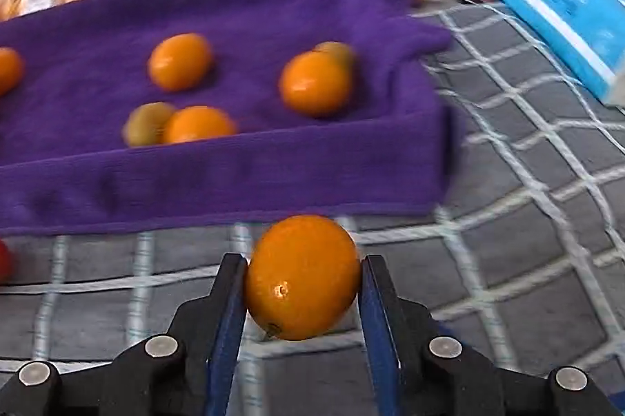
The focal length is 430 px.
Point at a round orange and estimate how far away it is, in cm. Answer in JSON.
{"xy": [304, 266], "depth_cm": 10.3}
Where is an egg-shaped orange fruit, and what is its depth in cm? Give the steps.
Pixel: (316, 86)
Opposite edges: (284, 68), (348, 100)
Span in pixels = sqrt((348 - 284)^2 + (100 - 68)^2) = 72 px
Real span ≈ 3.6 cm
Depth = focal length * real span / span in pixels = 430 * 3.6 / 72 = 21.5 cm
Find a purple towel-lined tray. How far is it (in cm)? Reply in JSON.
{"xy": [55, 167], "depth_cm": 15.4}
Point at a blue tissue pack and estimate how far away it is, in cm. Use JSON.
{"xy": [619, 45], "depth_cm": 18.9}
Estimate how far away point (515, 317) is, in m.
0.13
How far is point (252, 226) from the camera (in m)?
0.17
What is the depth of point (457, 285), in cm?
14.6
